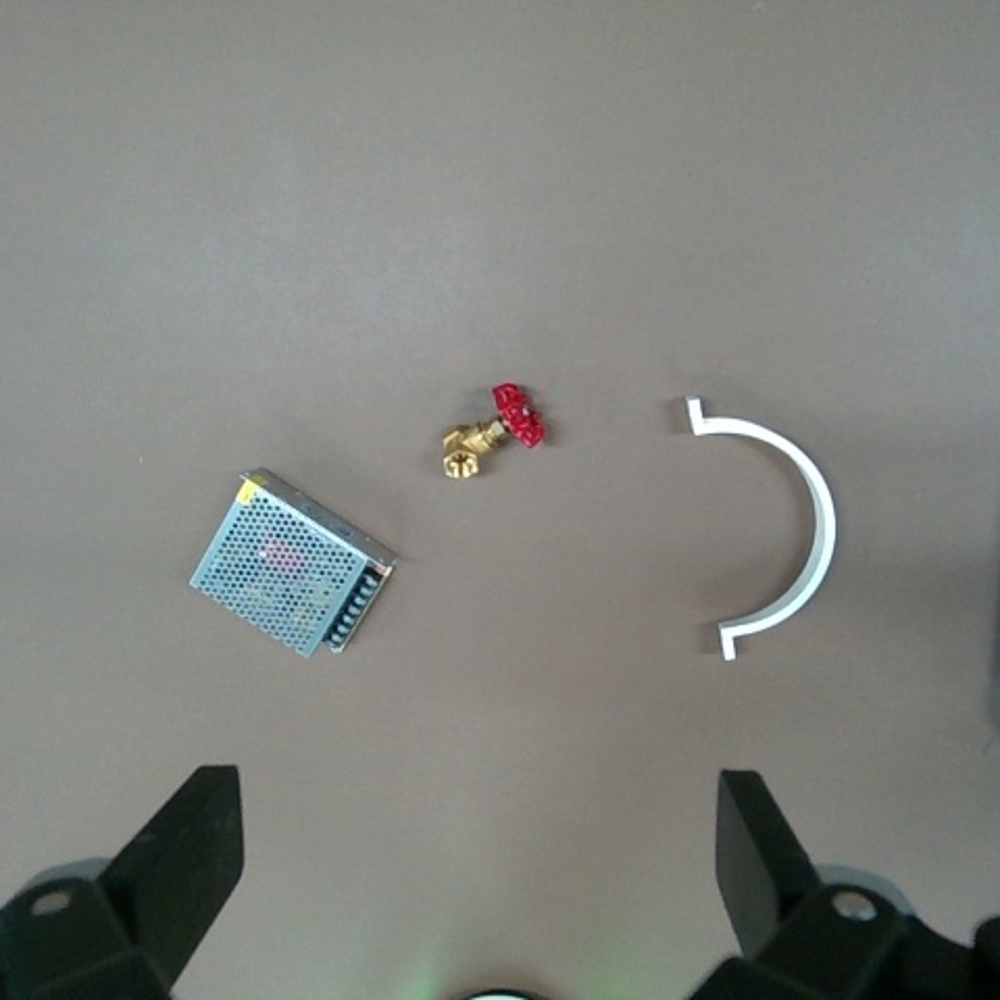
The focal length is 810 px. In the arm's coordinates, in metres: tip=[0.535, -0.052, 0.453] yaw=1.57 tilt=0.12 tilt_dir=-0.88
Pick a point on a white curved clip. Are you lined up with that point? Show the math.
White curved clip: pixel (705, 426)
Going straight down, the gripper lands at: (571, 492)
Offset right in the picture ~ 0.096 m
Offset up in the picture ~ 0.051 m
Picture right, in the arm's axes = (cos(yaw), sin(yaw)) = (cos(1.57), sin(1.57)) = (0.001, 1.000)
Picture up, in the arm's axes = (-sin(yaw), cos(yaw)) = (-1.000, 0.001)
Move = offset right * picture right + offset up * picture up = 0.096 * (0.001, 1.000) + 0.051 * (-1.000, 0.001) = (-0.051, 0.096) m
Goal = tip + move = (0.535, -0.052) + (-0.051, 0.096) = (0.484, 0.044) m
Length of the move = sqrt((-0.051)**2 + 0.096**2) = 0.109 m
Lined up (within 0.02 m)? 0.109 >= 0.02, so no
